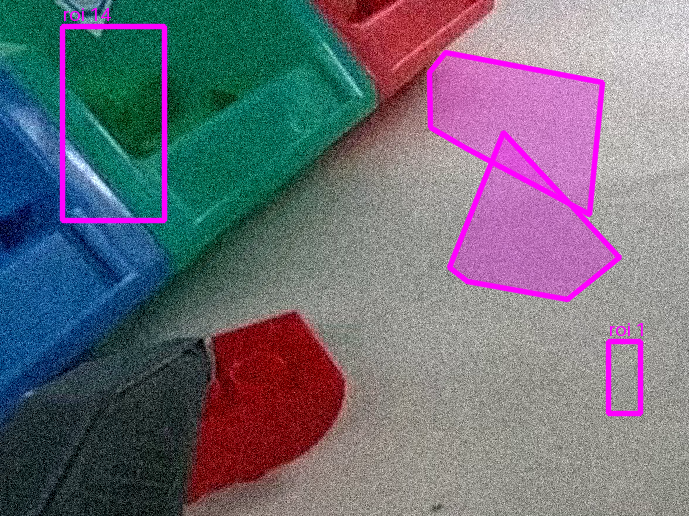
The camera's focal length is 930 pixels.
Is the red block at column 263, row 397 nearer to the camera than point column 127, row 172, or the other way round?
red block at column 263, row 397
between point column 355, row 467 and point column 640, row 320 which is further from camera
point column 640, row 320
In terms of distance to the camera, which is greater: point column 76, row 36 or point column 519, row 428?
point column 76, row 36
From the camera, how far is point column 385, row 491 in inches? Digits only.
8.1
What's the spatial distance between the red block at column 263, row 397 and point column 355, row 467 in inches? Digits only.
1.1
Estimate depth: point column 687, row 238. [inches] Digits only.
11.0
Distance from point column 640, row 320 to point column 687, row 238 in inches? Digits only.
1.9
